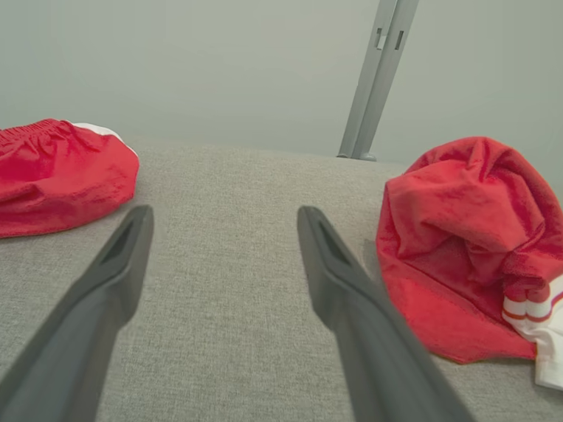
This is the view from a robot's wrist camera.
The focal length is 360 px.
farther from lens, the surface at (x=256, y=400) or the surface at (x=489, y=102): The surface at (x=489, y=102).
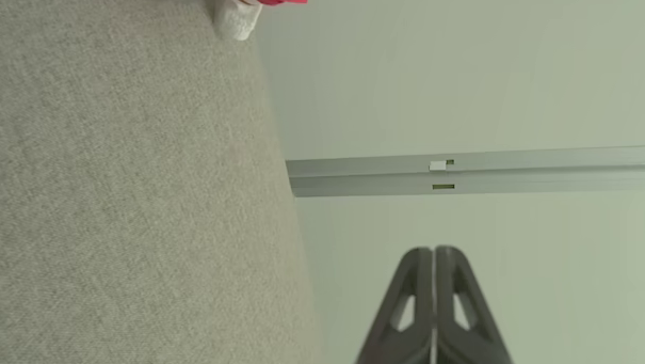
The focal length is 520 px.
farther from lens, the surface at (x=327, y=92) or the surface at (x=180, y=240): The surface at (x=327, y=92).
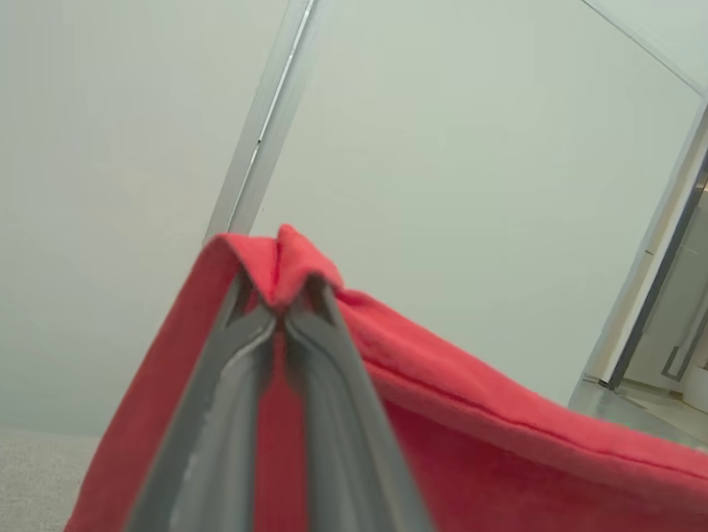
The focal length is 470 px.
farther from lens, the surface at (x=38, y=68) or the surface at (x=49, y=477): The surface at (x=38, y=68).
